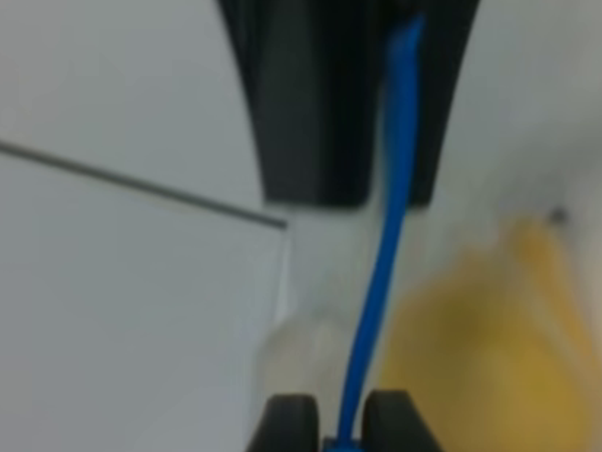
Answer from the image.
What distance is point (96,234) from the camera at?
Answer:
The camera is 47.1 centimeters from point (96,234).
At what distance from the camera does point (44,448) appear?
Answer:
Around 43.4 centimeters.
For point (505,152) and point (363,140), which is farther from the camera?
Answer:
Point (505,152), it's more distant.
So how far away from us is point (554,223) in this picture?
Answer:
Around 30.3 centimeters.
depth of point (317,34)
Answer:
10.8 centimeters or so.
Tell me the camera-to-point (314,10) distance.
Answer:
It's roughly 10.7 centimeters from the lens.
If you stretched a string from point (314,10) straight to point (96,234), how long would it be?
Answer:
It comes to 38.1 centimeters.
